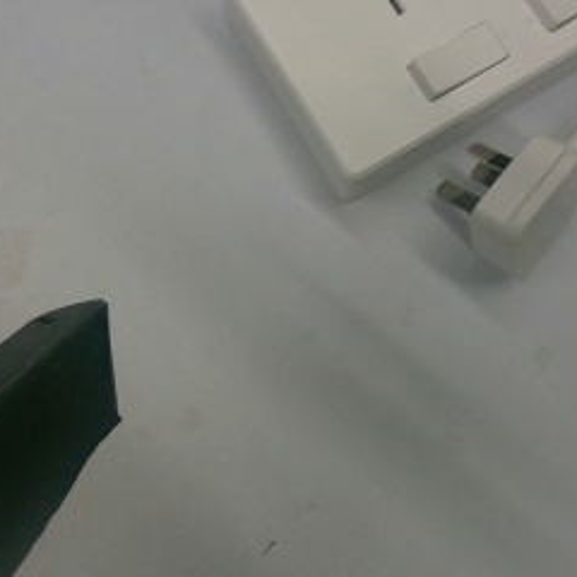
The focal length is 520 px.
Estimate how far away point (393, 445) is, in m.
0.17
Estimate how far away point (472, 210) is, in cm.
16.9
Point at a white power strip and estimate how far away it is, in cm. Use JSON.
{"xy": [395, 70], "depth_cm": 16.0}
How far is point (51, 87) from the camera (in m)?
0.19
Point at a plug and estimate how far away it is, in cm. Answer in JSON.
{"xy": [522, 198], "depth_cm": 14.7}
